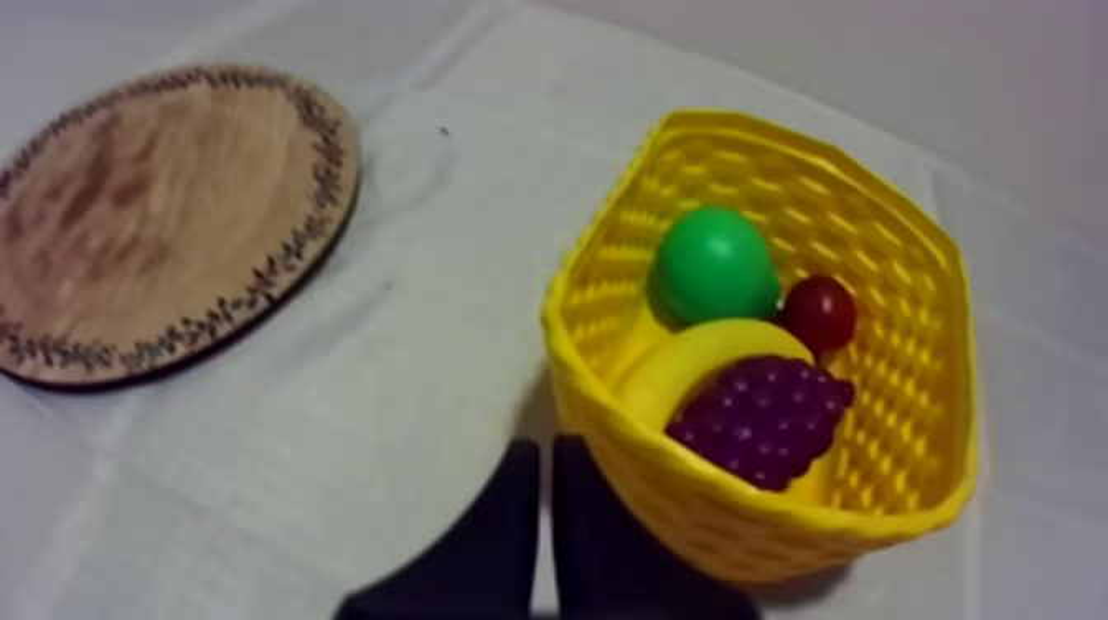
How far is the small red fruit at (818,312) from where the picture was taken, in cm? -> 34.2 cm.
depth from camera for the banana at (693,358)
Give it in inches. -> 12.4 in.
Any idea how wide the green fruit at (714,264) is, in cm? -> 6.6 cm.
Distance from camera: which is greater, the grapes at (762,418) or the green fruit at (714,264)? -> The green fruit.
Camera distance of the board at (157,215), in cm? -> 34.8 cm.
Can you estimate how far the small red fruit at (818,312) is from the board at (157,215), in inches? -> 16.2 in.
